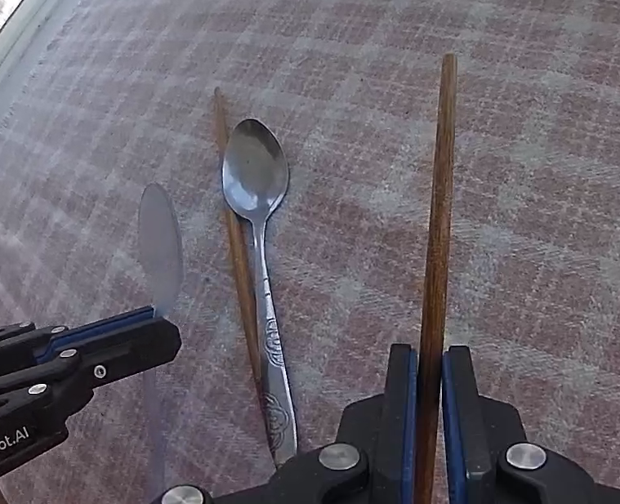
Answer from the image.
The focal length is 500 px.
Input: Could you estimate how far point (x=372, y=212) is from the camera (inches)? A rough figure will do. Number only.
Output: 8
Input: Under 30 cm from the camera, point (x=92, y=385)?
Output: Yes.
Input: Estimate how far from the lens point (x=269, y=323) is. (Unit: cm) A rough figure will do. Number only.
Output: 21
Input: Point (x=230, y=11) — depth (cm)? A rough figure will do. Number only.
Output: 32
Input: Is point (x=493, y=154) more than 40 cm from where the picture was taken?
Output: No.
